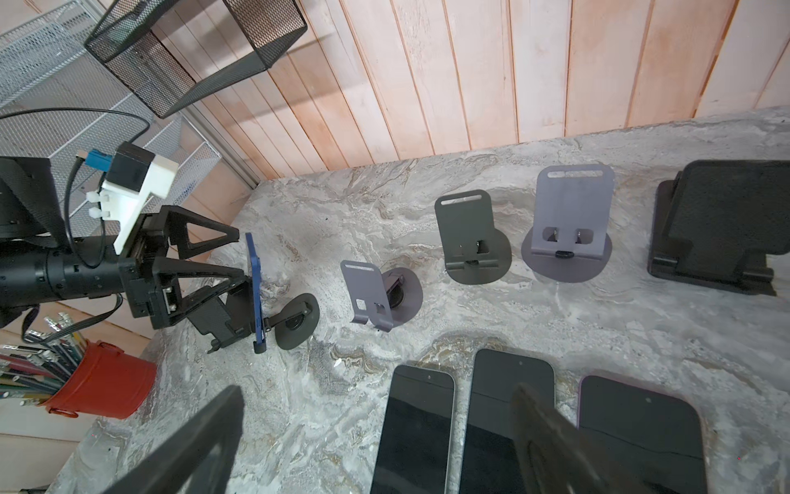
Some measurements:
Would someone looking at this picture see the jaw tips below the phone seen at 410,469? No.
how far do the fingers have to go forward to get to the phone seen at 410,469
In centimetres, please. 8.6 centimetres.
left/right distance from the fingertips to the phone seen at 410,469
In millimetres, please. 29 millimetres to the right.
